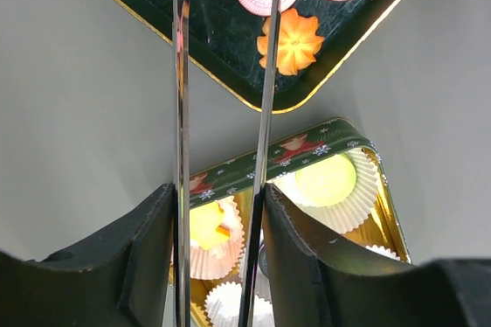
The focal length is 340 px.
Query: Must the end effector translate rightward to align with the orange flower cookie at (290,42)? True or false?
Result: True.
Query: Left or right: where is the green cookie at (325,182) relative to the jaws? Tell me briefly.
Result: Right for the green cookie at (325,182).
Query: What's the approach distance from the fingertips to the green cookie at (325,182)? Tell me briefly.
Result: About 6.5 cm.
